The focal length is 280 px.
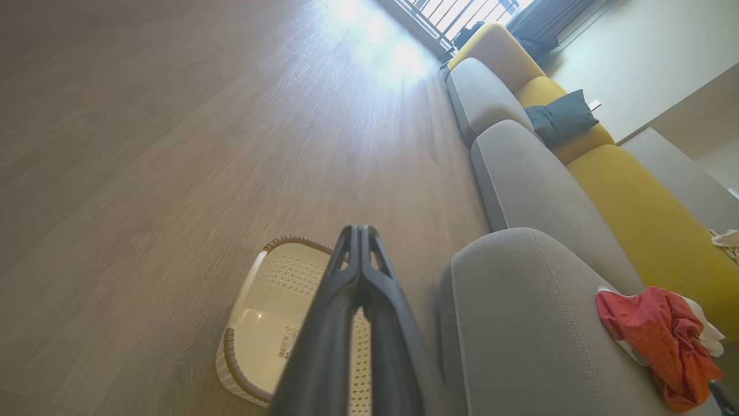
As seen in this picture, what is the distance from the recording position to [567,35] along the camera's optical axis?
9.303 feet

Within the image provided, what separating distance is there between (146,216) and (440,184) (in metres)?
1.076

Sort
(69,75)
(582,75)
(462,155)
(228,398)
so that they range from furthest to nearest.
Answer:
(582,75)
(462,155)
(69,75)
(228,398)

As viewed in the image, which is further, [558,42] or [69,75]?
[558,42]

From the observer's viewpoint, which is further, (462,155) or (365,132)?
(462,155)

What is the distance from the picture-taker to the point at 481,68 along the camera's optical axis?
2.245 m

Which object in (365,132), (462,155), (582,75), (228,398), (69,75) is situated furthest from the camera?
(582,75)

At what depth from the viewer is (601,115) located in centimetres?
206.0

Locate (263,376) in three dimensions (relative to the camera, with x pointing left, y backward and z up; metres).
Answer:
(0.164, -0.443, -0.280)

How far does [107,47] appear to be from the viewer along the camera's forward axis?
627 mm

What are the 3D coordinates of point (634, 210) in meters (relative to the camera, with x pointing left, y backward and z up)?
(-1.272, -1.304, -0.053)

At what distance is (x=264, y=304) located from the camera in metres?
0.511

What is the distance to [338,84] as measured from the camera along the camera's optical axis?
4.081 ft

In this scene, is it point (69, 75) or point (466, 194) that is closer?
point (69, 75)

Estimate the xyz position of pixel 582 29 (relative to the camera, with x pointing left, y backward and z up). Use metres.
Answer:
(-2.100, -2.673, 1.661)

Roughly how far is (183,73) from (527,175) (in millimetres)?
1313

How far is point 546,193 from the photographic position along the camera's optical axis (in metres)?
1.125

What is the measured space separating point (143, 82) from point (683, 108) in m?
2.704

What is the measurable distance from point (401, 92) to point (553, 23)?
2.362 meters

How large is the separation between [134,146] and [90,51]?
28.1cm

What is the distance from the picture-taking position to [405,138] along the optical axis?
1334 mm

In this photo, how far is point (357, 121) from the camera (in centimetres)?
114.5

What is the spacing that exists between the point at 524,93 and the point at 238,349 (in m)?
2.793
